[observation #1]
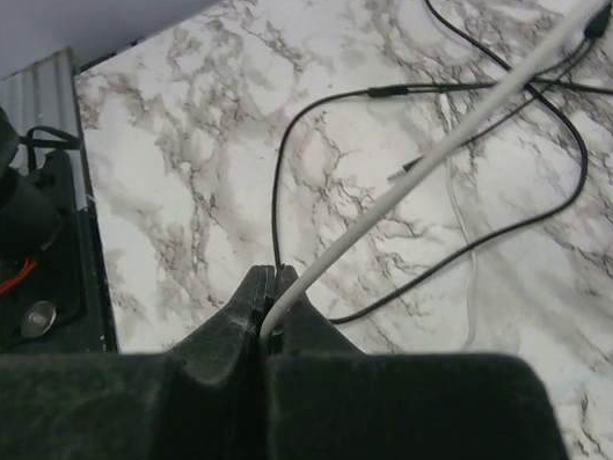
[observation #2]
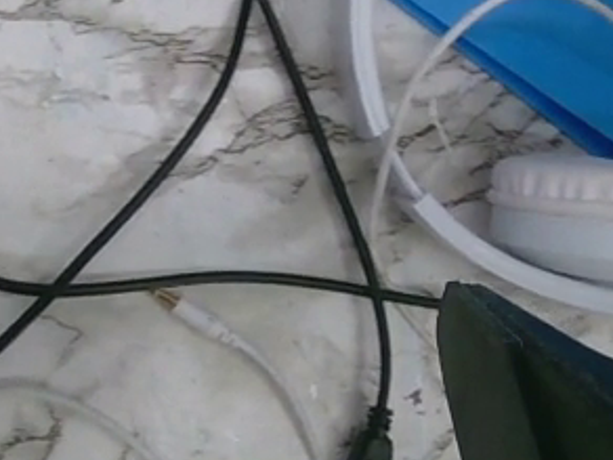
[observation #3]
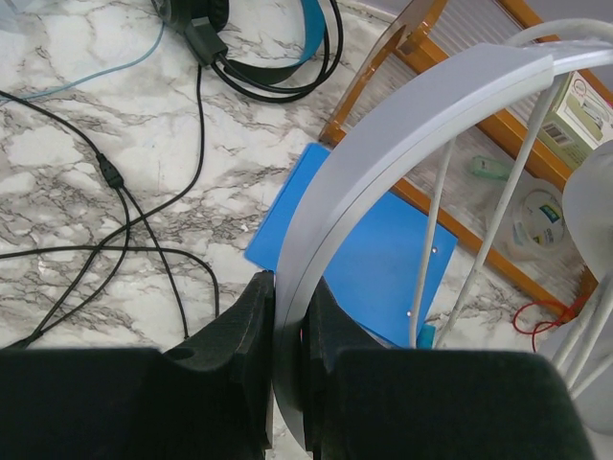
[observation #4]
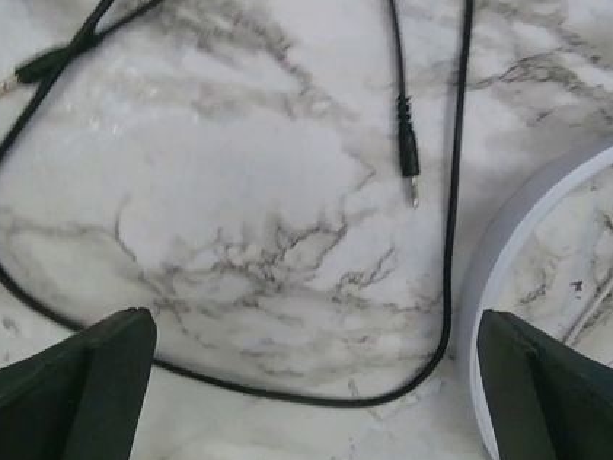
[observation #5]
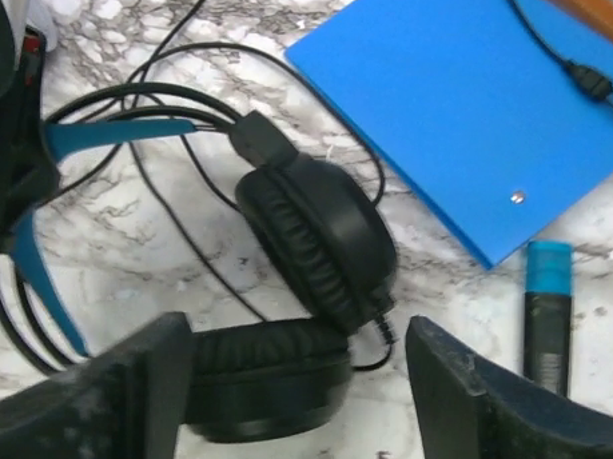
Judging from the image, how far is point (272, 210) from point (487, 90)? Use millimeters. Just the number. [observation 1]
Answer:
197
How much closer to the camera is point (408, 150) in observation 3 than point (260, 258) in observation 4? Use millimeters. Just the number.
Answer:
173
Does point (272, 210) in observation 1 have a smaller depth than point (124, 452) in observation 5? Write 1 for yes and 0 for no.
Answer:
0
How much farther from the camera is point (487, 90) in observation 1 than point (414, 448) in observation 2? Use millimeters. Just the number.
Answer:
74
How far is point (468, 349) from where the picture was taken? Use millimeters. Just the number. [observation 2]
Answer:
138
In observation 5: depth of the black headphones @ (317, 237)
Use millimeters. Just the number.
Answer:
252
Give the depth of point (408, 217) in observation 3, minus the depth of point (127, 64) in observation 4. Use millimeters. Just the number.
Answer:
238
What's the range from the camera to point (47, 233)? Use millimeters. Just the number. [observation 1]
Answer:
376
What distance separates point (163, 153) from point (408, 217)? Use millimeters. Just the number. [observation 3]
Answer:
294
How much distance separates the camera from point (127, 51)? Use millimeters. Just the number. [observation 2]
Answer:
243
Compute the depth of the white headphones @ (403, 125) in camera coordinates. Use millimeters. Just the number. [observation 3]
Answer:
80
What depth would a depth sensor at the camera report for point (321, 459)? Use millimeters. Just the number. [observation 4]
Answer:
264
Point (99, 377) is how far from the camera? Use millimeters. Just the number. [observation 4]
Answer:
118
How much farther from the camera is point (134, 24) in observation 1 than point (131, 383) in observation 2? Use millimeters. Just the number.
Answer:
323
